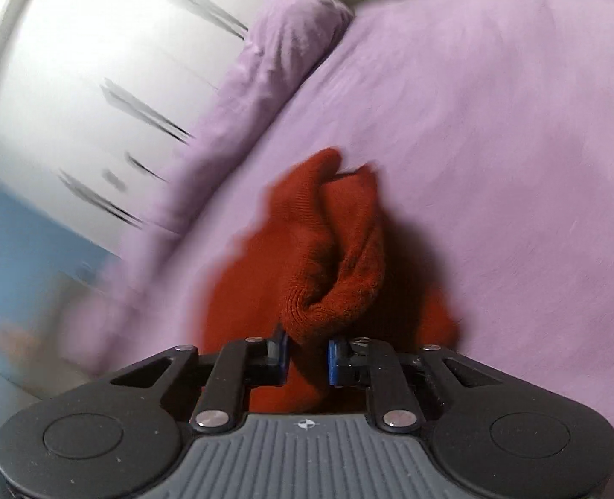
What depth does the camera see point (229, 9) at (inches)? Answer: 59.7 inches.
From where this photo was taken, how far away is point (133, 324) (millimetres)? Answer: 975 millimetres.
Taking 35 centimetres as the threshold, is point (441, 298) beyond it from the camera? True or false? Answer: False.
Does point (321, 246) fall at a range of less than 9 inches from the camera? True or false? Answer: True.
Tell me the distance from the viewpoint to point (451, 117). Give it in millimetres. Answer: 210 millimetres.
